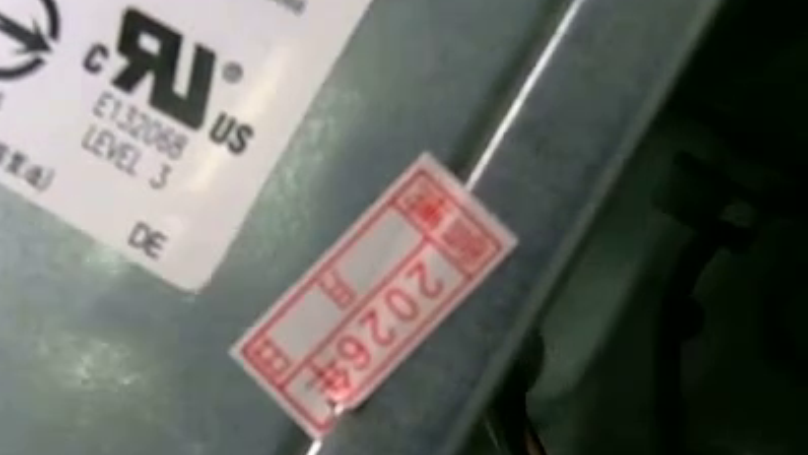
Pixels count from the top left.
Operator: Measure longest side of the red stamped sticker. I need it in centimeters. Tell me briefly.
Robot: The length of the red stamped sticker is about 1.5 cm.
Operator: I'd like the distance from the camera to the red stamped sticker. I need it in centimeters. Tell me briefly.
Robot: From the lens, the red stamped sticker is about 4.3 cm away.
